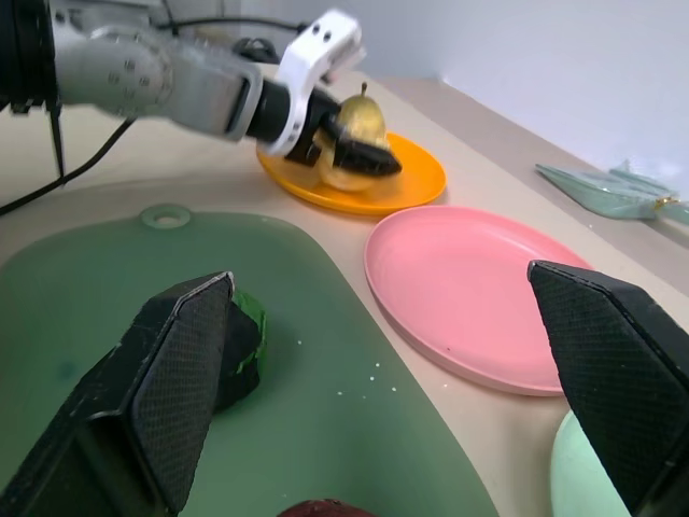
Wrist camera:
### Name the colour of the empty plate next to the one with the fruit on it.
The empty plate is pink.

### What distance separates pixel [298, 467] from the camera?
The estimated depth of pixel [298, 467] from the camera is 192 millimeters.

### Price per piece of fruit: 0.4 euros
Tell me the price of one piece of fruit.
0.4 euros

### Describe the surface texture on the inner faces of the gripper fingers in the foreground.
The inner faces have a fine, grid-like texture.

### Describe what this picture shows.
A robot arm grips a yellow pear over an orange plate on a table, with a pink plate and a green cutting board nearby and two black gripper fingers in the foreground.

